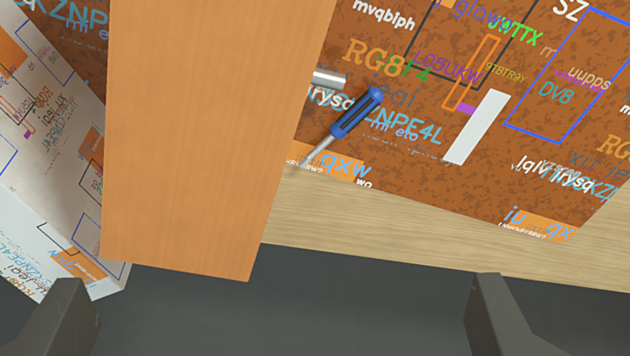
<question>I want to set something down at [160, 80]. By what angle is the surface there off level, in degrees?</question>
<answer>approximately 0°</answer>
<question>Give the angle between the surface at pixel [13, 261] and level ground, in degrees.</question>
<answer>approximately 0°</answer>
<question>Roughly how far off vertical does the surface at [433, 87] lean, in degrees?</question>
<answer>approximately 90°</answer>
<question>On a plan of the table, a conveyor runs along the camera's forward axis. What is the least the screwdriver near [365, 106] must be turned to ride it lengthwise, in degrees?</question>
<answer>approximately 42°</answer>
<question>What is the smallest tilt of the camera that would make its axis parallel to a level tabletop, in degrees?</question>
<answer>approximately 51°</answer>
